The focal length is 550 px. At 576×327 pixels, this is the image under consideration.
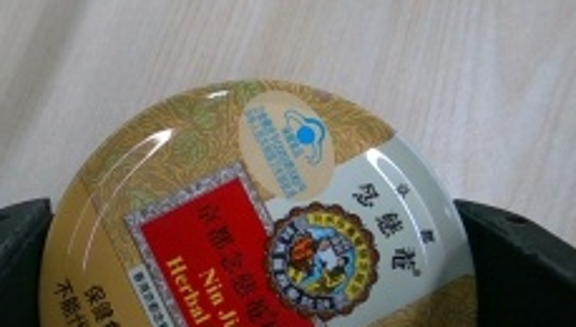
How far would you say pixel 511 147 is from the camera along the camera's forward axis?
0.506 feet

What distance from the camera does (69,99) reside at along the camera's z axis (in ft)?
0.449

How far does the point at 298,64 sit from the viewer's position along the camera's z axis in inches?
5.91

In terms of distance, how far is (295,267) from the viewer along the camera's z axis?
0.082 metres

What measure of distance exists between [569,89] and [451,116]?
0.112ft

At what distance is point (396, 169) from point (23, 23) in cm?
10.9

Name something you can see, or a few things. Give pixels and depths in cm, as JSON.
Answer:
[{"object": "round gold candy tin", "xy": [260, 285], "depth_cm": 8.1}]

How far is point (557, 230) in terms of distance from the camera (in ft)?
0.494

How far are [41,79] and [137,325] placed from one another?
0.282ft

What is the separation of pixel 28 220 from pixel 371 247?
0.054m

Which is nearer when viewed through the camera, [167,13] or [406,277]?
[406,277]

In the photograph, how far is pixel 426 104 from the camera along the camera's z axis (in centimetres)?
15.3

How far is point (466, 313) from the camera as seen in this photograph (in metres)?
0.086

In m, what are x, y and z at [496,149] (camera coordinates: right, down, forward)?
(0.054, -0.003, 0.153)

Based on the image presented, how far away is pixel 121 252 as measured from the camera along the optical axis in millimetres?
79

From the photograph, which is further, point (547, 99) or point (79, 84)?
point (547, 99)

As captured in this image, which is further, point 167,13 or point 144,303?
point 167,13

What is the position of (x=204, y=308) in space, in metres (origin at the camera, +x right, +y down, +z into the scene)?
(-0.012, 0.022, 0.079)
